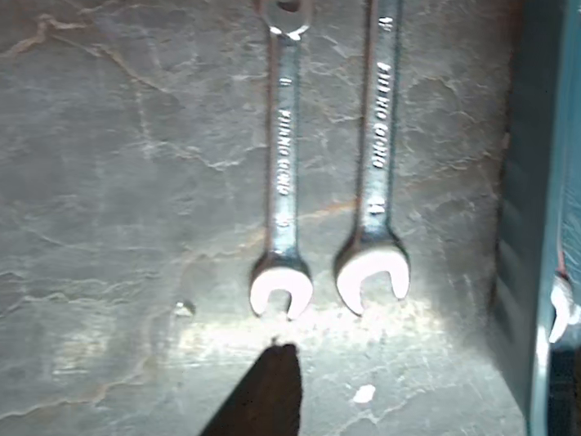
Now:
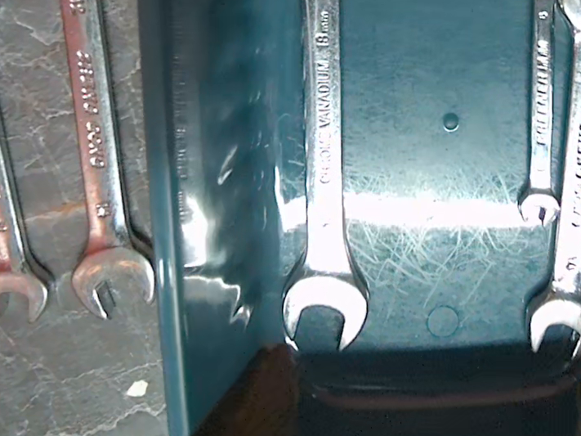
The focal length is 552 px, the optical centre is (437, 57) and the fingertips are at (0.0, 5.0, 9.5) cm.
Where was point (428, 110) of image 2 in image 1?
out of view
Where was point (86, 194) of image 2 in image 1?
[359, 194]
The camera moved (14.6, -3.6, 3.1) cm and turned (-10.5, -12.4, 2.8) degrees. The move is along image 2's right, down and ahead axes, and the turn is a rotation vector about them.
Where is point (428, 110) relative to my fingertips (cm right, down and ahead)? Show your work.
In image 1: out of view, so can't triangulate
Depth ≈ 20.5 cm
Right of the camera ≈ -0.4 cm
Down from the camera ≈ 1.8 cm
Offset = (right, down, depth) − fingertips = (-0.4, 1.8, 20.5) − (0.0, 5.0, 9.5) = (-0.4, -3.2, 11.0) cm
Would closing now pinch that exact spot? no
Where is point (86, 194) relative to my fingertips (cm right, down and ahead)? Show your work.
In image 1: (359, 194)
Lens distortion: small
Without the rotation = (359, 194) rotated by (10.5, 12.4, -2.8) degrees = (484, 90)
Parallax in x = 484 − 86 = 398 px
Pixels from centre = 484 − 437 = 47 px
Depth = (focal length × move right − pixels from centre × move ahead) / parallax = (552 × 14.6 − 47 × 3.1) / 398 = (8059.2 − 145.7) / 398 = 7913.5 / 398 = 19.9 cm
Right of the camera ≈ -12.7 cm
Down from the camera ≈ 4.6 cm
Offset = (right, down, depth) − fingertips = (-12.7, 4.6, 19.9) − (0.0, 5.0, 9.5) = (-12.7, -0.4, 10.4) cm
Would closing now pinch that exact spot? no
